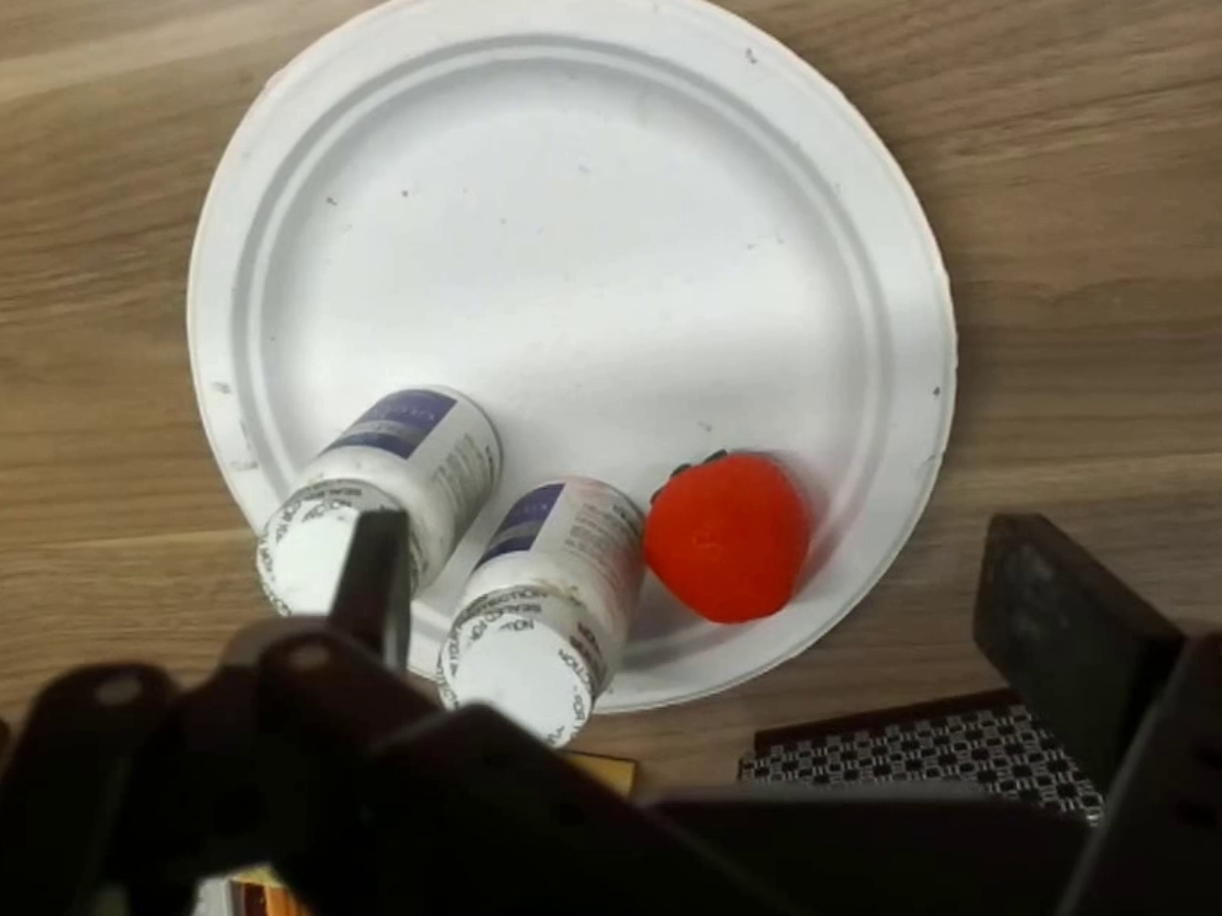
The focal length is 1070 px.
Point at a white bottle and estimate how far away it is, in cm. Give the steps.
Position in the image: (554, 587)
Opposite edges: (473, 573), (627, 633)
Apparent span = √((627 - 473)² + (633 - 573)²) = 165 px
True span ≈ 4.2 cm
Distance = focal length · true span / apparent span = 1070 · 4.2 / 165 = 27.2 cm
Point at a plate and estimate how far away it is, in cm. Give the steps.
Position in the image: (560, 211)
Opposite edges: (193, 260), (951, 410)
Apparent span = √((951 - 193)² + (410 - 260)²) = 773 px
True span ≈ 21.6 cm
Distance = focal length · true span / apparent span = 1070 · 21.6 / 773 = 29.9 cm
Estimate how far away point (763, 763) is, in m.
0.321
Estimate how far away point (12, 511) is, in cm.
39.1
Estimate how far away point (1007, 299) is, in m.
0.282
